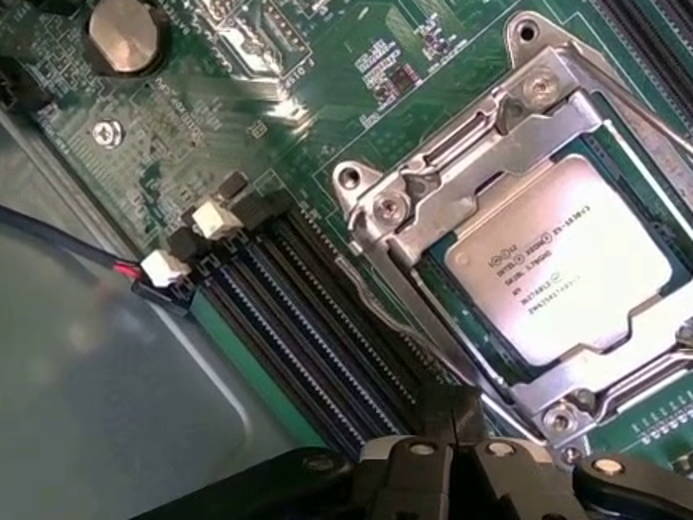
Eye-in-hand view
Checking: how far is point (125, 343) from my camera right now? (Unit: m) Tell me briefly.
Point (125, 343) lies at roughly 0.17 metres from the camera.
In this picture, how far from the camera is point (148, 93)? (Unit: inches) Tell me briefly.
Point (148, 93) has a depth from the camera of 7 inches.
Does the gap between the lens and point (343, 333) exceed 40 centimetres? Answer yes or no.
no
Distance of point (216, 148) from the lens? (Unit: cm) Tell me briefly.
From the lens, point (216, 148) is about 17 centimetres away.
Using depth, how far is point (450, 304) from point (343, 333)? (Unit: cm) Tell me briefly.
The distance of point (450, 304) from point (343, 333) is about 3 centimetres.
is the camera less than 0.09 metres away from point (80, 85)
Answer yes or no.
no
